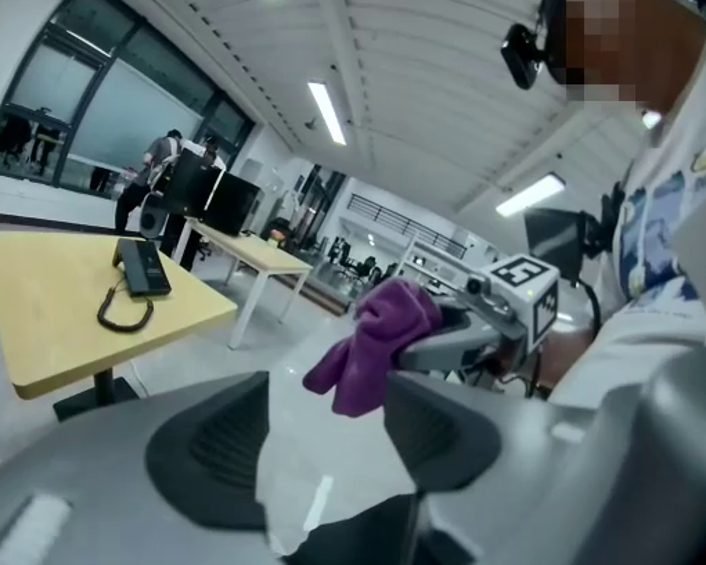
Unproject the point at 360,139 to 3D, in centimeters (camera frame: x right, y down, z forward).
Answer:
(15.5, -196.0, 253.4)

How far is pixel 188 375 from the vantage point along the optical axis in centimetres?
90.5

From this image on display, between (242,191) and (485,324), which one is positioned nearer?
(485,324)

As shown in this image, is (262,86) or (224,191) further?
(262,86)

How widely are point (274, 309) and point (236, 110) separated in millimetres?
3342

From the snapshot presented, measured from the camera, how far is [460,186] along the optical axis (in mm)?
2759

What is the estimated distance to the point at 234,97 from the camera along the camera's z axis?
7.285ft

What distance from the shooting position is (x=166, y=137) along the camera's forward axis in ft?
4.150

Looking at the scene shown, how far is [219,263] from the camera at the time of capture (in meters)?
2.705

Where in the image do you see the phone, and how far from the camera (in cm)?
(140, 266), 36.4 cm

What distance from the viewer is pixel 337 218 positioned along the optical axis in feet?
17.548

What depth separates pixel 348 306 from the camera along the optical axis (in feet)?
12.693

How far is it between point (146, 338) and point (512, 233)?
4131mm

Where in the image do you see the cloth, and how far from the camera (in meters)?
[371,344], 0.167 meters

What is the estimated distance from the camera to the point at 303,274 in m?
2.069

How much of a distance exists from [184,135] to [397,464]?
4312mm

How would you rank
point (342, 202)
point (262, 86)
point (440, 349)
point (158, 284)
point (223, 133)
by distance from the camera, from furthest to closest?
point (342, 202) > point (223, 133) > point (262, 86) > point (158, 284) > point (440, 349)

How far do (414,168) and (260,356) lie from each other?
3.228 metres

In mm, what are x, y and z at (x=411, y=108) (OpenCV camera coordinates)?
(673, -1793, 1789)
